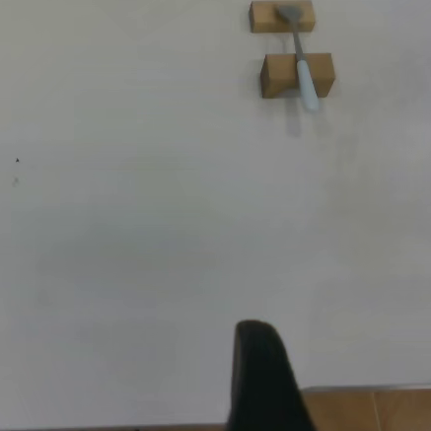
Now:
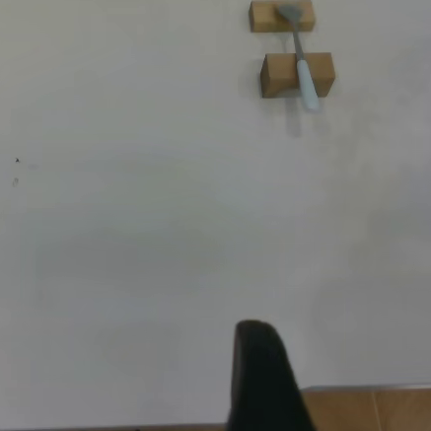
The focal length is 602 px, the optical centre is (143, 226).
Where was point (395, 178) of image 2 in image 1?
[394, 178]
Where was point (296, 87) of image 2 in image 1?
[296, 87]
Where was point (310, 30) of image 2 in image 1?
[309, 30]
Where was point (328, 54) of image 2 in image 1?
[328, 55]
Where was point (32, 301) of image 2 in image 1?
[30, 301]
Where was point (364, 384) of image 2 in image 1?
[363, 384]
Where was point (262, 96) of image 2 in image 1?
[262, 96]
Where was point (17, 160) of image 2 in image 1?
[17, 160]
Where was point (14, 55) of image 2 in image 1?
[14, 55]
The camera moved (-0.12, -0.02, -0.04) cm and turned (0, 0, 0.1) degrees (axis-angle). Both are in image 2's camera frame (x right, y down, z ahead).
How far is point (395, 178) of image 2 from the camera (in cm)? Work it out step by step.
Same point in image 1: (394, 178)
Lens distortion: small
With the camera's turn undone = (394, 178) rotated by (0, 0, -0.1) degrees = (394, 178)
Parallax in x = 394 − 395 = -1 px, too small to triangulate
Depth by eye ≈ 54.0 cm
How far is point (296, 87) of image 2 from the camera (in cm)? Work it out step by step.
Same point in image 1: (296, 87)
Lens distortion: small
With the camera's turn undone = (296, 87) rotated by (0, 0, -0.1) degrees = (296, 87)
Parallax in x = 296 − 296 = 0 px, too small to triangulate
Depth by eye ≈ 56.4 cm
